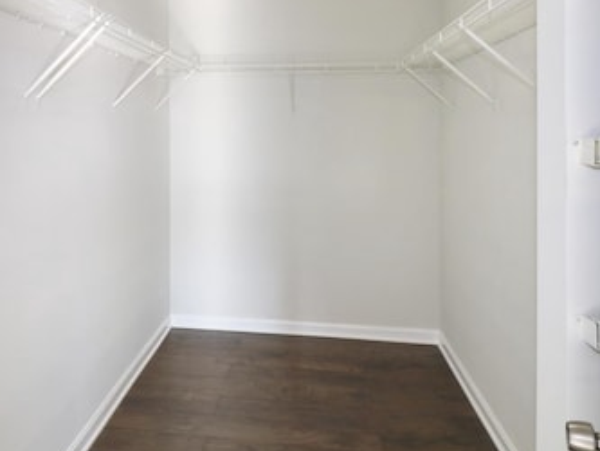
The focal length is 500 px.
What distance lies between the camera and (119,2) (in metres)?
2.57

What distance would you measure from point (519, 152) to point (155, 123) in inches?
87.6

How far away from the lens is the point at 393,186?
12.0 ft

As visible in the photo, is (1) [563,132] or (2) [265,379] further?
(2) [265,379]

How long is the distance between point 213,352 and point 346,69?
2.15m

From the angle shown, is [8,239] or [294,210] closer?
[8,239]

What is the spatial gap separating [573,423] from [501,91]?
6.08 ft

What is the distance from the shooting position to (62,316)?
81.7 inches

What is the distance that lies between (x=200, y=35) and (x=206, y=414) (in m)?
2.54

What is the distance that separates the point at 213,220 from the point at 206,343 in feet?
2.90

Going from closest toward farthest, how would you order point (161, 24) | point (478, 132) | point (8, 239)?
point (8, 239) < point (478, 132) < point (161, 24)

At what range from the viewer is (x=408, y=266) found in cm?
374

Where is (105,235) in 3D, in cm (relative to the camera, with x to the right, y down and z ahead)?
(-103, 5, 252)

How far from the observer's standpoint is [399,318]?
3799mm

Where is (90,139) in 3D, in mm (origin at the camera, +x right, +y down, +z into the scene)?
(-1013, -414, 2285)

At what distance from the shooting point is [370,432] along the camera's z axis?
8.71 ft

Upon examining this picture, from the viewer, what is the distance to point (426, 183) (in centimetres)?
365

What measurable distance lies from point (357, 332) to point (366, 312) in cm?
16

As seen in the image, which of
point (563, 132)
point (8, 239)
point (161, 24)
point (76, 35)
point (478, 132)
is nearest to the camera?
point (563, 132)

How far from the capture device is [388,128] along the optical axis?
11.8 feet

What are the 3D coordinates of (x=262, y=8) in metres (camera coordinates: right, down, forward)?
(-0.28, -1.56, 3.49)

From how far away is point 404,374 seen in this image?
3.31 metres

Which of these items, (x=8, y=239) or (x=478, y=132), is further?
(x=478, y=132)
